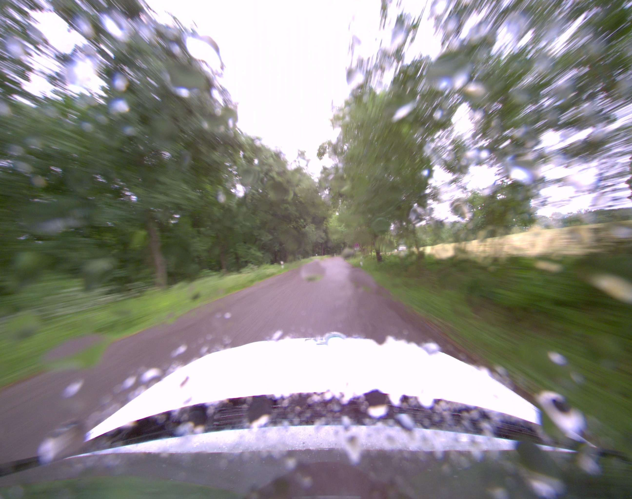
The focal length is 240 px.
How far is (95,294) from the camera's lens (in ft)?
17.7

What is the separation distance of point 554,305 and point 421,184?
5.37 m

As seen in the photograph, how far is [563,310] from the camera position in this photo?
3.82 meters

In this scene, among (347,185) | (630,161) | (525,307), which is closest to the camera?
(525,307)

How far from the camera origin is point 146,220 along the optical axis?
44.3ft

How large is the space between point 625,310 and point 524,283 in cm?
148

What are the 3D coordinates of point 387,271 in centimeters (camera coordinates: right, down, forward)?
(472, 166, 1673)

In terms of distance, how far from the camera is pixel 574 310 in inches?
151

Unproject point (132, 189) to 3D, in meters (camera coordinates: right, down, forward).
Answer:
(-9.19, -2.81, 11.57)

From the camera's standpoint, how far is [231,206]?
67.5 ft

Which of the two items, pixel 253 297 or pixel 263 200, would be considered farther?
pixel 263 200

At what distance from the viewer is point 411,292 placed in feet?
26.9

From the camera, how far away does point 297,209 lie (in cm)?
3034

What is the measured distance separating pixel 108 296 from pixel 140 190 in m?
7.82

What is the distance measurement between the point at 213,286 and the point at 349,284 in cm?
567

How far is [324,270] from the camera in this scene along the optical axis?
18.6 meters

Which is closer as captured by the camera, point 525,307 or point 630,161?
point 525,307

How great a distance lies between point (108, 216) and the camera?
39.1ft

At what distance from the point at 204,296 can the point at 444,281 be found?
883 centimetres

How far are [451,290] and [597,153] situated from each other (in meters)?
5.18

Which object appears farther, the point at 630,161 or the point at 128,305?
the point at 630,161

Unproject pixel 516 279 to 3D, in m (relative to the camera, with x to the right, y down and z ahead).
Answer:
(4.15, 0.66, 5.02)

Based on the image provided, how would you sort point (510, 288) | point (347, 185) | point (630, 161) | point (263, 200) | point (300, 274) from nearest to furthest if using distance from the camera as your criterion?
point (510, 288) → point (347, 185) → point (630, 161) → point (300, 274) → point (263, 200)
